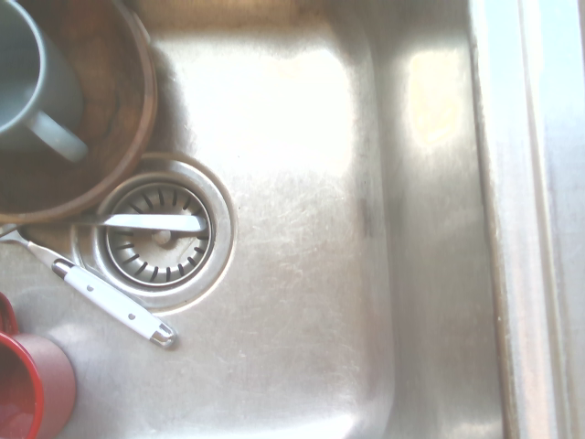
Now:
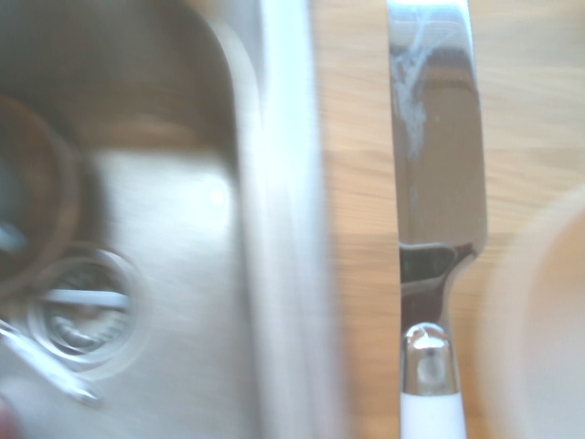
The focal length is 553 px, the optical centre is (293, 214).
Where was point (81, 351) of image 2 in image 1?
[154, 286]
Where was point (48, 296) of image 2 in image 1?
[115, 222]
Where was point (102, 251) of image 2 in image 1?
[177, 161]
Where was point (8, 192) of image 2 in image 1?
[56, 81]
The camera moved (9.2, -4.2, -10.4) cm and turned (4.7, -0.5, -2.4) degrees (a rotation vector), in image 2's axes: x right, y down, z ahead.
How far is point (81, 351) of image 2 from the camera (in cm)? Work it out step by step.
In image 1: (154, 286)
Lens distortion: small
Without the rotation = (154, 286) rotated by (-4.7, 0.5, 2.4) degrees = (153, 327)
Disparity in x = 153 − 81 = 72 px
Pixels from centre = 153 − 293 = -140 px
Depth = (focal length × move right − pixels from centre × move ahead) / disparity = (553 × 9.2 − (-140) × (-10.4)) / 72 = (5087.6 − 1456) / 72 = 3631.6 / 72 = 50.4 cm
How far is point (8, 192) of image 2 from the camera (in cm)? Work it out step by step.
In image 1: (56, 81)
Lens distortion: small
Without the rotation = (56, 81) rotated by (-4.7, 0.5, 2.4) degrees = (70, 119)
Disparity in y = 119 − 192 = -73 px
Pixels from centre = 119 − 214 = -95 px
Depth = (focal length × move down − pixels from centre × move ahead) / disparity = (553 × (-4.2) − (-95) × (-10.4)) / (-73) = (-2322.6 − 988) / (-73) = -3310.6 / (-73) = 45.4 cm
